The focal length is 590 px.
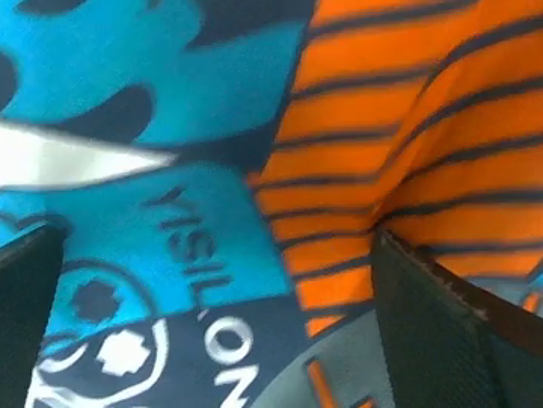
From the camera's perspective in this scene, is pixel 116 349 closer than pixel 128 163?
No

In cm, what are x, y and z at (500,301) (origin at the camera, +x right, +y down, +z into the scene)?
(3.8, 1.6, 10.0)

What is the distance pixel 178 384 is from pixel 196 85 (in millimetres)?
87

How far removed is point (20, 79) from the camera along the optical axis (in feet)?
0.384

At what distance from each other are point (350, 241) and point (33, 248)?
0.075m

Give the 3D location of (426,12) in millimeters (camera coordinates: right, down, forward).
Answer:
(31, -39, 118)

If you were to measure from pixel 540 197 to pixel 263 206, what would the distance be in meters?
0.068

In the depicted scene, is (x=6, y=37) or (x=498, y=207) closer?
(x=6, y=37)

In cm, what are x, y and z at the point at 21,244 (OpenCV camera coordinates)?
(-5.5, 0.9, 12.6)

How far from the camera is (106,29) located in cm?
11.3

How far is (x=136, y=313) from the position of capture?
0.151 m

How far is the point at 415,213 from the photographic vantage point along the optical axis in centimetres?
14.9

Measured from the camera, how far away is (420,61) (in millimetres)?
124

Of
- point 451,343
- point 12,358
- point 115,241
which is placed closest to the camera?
point 451,343

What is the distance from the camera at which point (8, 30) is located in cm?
11.1

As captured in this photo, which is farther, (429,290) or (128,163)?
(128,163)

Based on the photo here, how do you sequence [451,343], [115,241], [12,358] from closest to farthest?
1. [451,343]
2. [12,358]
3. [115,241]

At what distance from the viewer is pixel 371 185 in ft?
0.454

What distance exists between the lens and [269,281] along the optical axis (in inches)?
5.98

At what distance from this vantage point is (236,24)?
116mm

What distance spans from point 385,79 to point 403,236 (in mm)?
45

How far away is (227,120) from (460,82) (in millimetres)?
52

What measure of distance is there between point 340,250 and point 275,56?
53 millimetres
